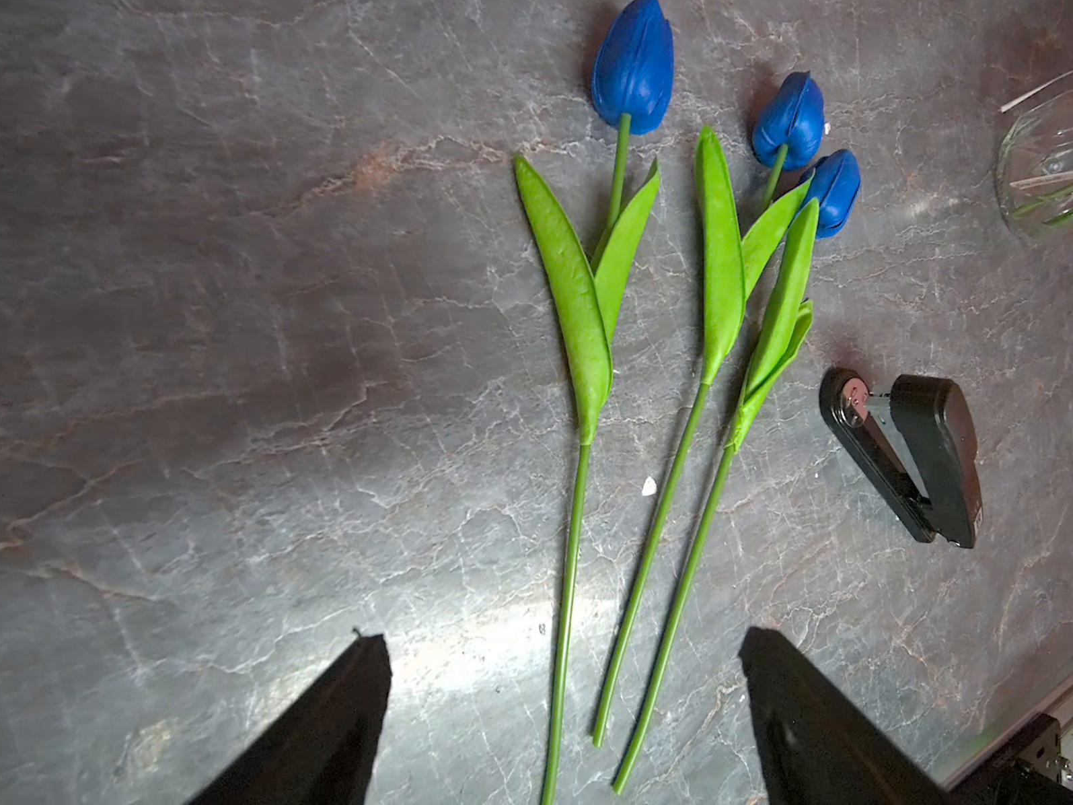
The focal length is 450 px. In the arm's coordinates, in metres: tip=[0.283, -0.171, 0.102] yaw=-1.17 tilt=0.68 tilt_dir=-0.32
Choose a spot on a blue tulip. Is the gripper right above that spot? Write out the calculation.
Blue tulip: at (633, 77)
Going straight down, the gripper lands at: (457, 542)
Error right in the picture ≈ 0.062 m
Error up in the picture ≈ 0.172 m
Picture right, in the arm's axes = (cos(yaw), sin(yaw)) = (cos(-1.17), sin(-1.17)) = (0.390, -0.921)
Picture up, in the arm's axes = (-sin(yaw), cos(yaw)) = (0.921, 0.390)
Move = error right · picture right + error up · picture up = 0.062 · (0.390, -0.921) + 0.172 · (0.921, 0.390) = (0.183, 0.010) m
Target = tip + move = (0.283, -0.171) + (0.183, 0.010) = (0.466, -0.161) m
Distance to move = √(0.183² + 0.010²) = 0.183 m
Lined up (within 0.02 m)? 0.183 ≥ 0.02, so no
